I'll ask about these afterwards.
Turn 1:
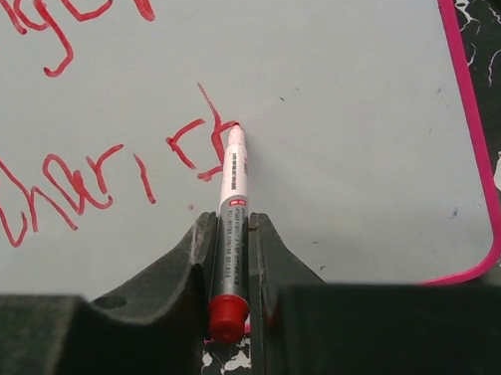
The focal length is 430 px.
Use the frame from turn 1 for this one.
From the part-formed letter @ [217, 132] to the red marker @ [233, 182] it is 6.8 centimetres.
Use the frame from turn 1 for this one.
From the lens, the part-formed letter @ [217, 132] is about 22.6 centimetres away.
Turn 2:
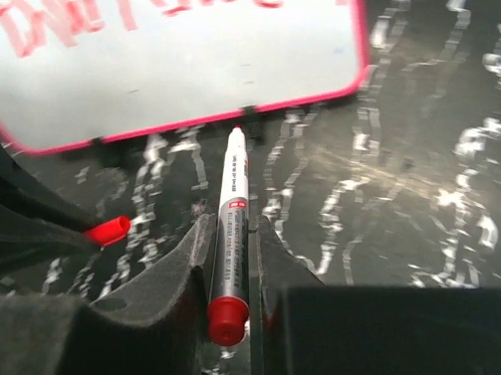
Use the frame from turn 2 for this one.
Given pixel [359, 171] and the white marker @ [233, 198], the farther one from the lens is pixel [359, 171].
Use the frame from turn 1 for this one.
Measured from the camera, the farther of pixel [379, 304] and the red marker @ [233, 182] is the red marker @ [233, 182].
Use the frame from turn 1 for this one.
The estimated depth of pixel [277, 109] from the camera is 21.6 centimetres.
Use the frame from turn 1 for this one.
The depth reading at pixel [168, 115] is 22.6 centimetres.
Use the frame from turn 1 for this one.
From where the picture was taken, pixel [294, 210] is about 23.7 centimetres away.
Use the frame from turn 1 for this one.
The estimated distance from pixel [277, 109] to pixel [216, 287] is 12.4 centimetres.
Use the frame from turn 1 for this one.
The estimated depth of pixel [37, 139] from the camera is 24.2 centimetres.
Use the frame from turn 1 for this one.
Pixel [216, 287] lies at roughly 11.3 centimetres from the camera.
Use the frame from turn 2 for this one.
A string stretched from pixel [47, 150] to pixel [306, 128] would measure 25.7 centimetres.
